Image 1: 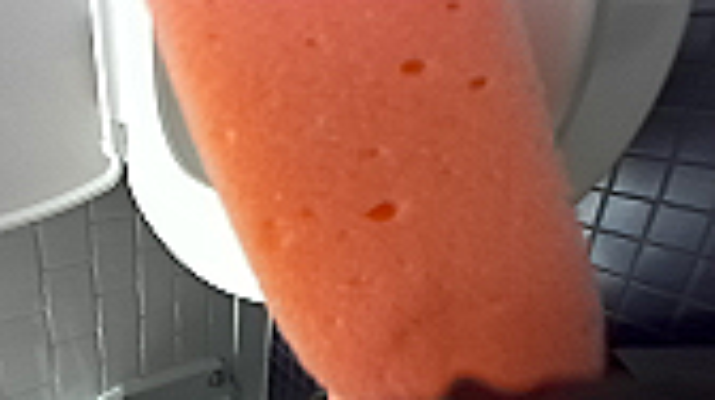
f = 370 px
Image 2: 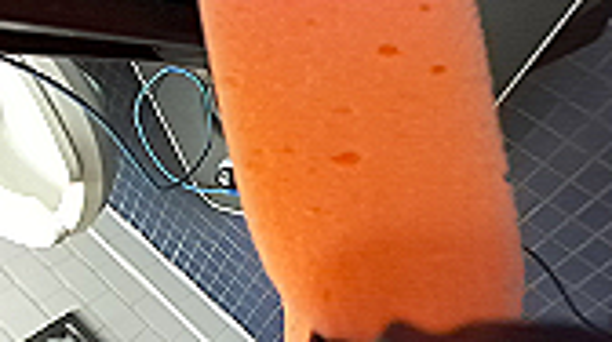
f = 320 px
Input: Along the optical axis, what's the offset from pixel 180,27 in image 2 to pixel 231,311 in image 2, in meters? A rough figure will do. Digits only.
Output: 0.87
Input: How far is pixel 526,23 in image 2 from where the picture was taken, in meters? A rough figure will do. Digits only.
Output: 0.30
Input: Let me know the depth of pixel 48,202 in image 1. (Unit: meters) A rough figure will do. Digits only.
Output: 0.45
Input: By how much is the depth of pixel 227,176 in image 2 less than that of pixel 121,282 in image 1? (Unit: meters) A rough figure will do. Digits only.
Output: 0.31
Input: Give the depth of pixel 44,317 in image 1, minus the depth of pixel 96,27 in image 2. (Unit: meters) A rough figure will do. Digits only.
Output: 0.57
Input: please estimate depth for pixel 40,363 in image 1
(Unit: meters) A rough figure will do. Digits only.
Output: 0.72
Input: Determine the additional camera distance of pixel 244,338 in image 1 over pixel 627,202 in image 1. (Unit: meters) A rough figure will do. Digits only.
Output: 0.48
